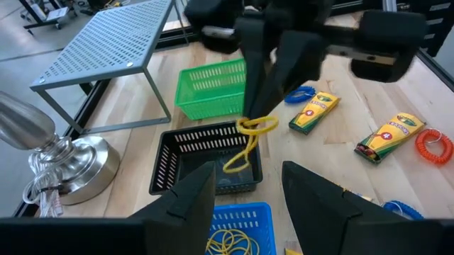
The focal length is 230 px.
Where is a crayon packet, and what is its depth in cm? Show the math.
Location: (376, 147)
Edges: (381, 126), (397, 146)
Apparent span = sqrt((397 - 381)**2 + (146 - 126)**2) = 26 px
True span ~ 3.5 cm
Depth = focal length * true span / apparent span = 230 * 3.5 / 26 = 31.0 cm
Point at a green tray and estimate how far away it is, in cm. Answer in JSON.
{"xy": [210, 88], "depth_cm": 50.8}
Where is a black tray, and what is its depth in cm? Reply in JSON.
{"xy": [193, 146], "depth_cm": 39.3}
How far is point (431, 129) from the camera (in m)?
0.34
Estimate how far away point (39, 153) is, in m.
0.36
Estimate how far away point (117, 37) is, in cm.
47.1
